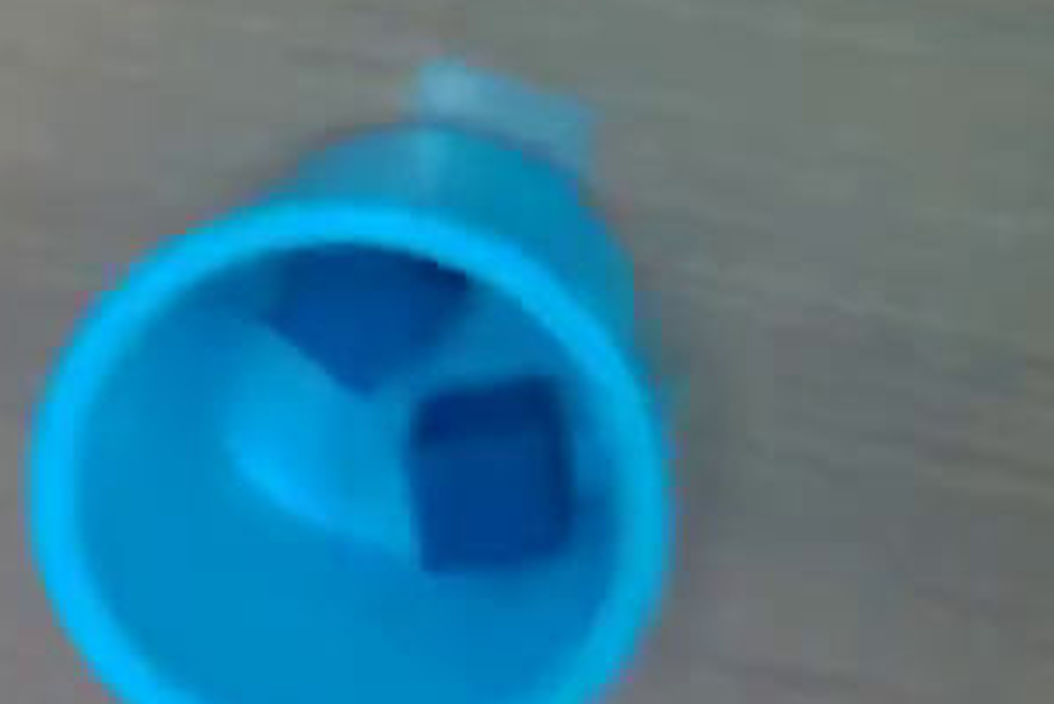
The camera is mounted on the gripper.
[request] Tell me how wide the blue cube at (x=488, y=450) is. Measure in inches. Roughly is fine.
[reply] 1in.
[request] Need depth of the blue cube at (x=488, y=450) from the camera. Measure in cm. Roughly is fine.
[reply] 37cm.
